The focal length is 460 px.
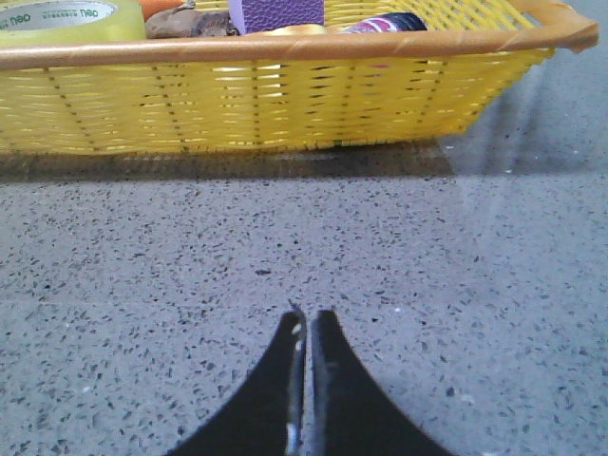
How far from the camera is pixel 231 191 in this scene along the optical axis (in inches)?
9.45

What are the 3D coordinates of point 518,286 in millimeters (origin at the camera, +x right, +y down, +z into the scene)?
(84, 27, 186)

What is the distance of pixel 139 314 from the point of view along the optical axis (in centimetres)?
17.6

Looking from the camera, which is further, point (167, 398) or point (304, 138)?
point (304, 138)

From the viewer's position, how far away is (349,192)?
239 mm

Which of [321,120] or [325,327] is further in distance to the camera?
[321,120]

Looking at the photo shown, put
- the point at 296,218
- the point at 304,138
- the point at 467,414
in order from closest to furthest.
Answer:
the point at 467,414 → the point at 296,218 → the point at 304,138

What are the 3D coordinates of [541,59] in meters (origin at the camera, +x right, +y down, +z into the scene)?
(0.099, -0.067, 0.199)

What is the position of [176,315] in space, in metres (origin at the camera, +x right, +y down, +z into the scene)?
(-0.049, 0.037, 0.176)

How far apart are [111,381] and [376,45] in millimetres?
156

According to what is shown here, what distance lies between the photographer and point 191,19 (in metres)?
0.364

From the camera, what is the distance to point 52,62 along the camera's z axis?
0.189 metres

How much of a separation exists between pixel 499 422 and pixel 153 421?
105mm

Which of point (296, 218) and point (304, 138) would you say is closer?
point (296, 218)

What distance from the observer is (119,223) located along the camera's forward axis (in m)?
0.219

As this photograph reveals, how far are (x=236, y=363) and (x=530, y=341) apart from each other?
0.103 m

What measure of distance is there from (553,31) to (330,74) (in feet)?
0.296

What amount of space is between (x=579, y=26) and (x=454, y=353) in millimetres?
141

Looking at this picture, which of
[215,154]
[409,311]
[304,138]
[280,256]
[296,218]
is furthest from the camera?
[215,154]

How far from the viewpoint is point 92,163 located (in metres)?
0.261

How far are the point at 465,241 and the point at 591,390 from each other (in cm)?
7.6

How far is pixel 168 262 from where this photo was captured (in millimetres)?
199

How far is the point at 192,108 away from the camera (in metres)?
0.219
